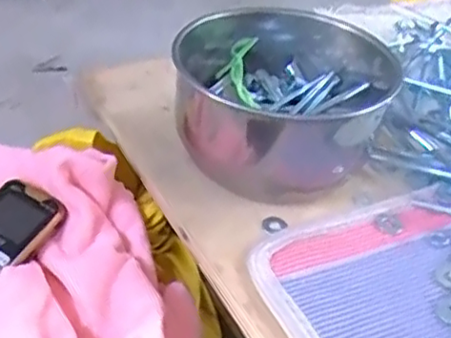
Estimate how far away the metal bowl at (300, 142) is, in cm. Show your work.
Endpoints: (175, 84), (402, 84)
Physical size ≈ 17.6 cm
Apparent size = 402 - 175 = 227 px
Focal length ≈ 650 px
Distance = focal length × physical size / apparent size = 650 × 17.6 / 227 = 50.4 cm
